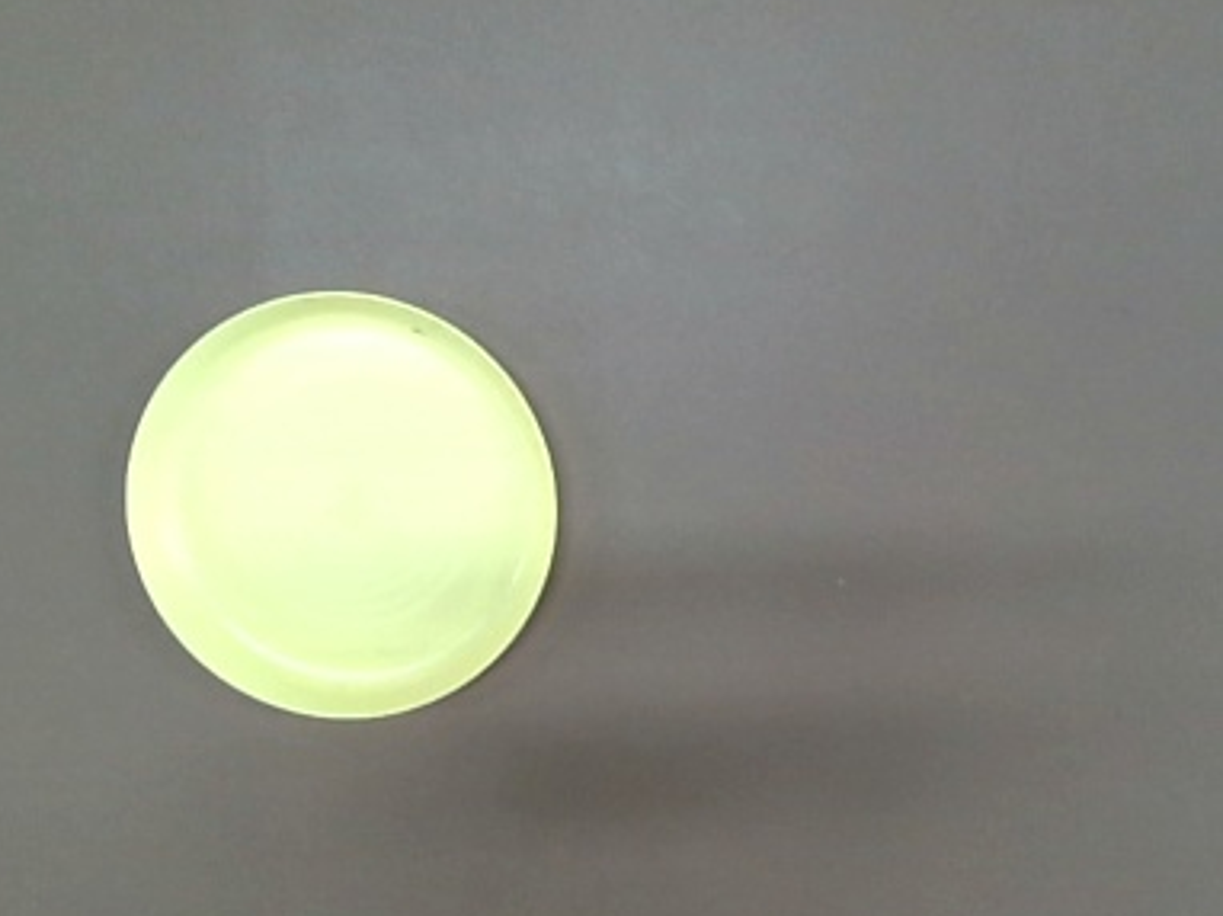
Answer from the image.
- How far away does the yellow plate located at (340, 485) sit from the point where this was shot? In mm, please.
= 546
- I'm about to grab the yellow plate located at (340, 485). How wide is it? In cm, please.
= 18.7
